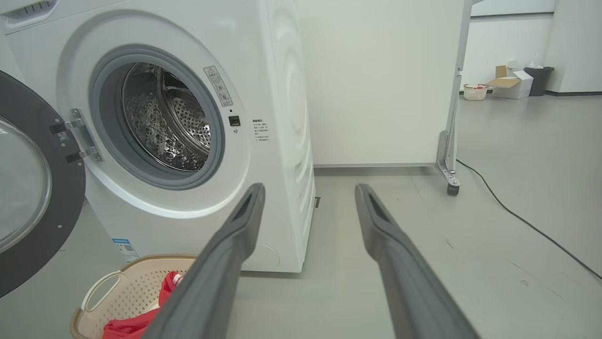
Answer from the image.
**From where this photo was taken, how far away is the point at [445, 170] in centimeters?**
105.6

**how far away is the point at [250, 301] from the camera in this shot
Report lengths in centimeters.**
63.8

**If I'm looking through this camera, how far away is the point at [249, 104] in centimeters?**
46.1

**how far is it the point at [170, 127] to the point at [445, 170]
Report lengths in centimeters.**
117.2

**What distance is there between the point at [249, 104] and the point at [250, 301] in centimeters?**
51.3

